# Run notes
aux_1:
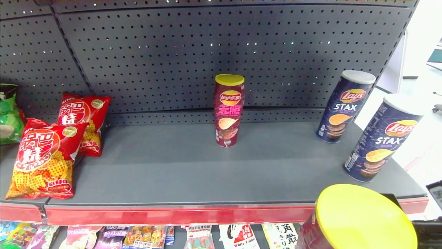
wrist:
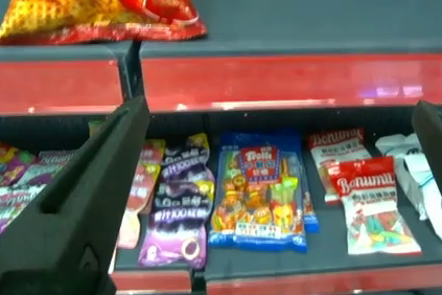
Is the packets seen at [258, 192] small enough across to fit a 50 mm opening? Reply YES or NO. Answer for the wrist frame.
NO.
